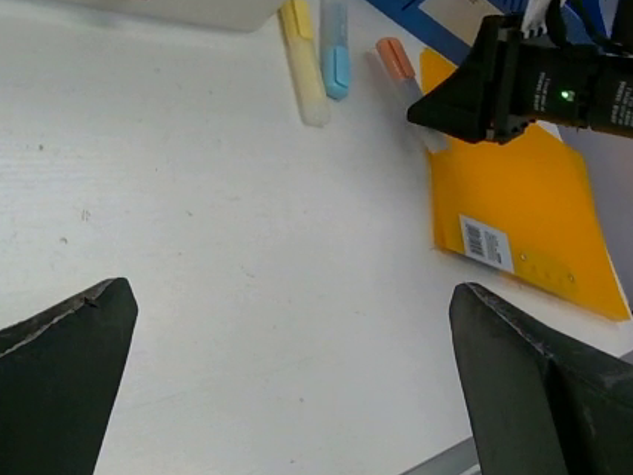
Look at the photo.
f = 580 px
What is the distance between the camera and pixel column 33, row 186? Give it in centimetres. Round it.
Around 31 centimetres.
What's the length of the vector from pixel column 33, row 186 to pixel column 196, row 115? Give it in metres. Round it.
Around 0.13 metres.
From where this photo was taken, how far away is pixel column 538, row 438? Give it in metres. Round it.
Around 0.09 metres.
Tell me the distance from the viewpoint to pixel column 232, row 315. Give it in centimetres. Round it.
Around 37 centimetres.
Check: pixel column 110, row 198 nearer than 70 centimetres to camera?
Yep.
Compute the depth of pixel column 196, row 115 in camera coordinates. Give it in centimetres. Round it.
Around 40 centimetres.
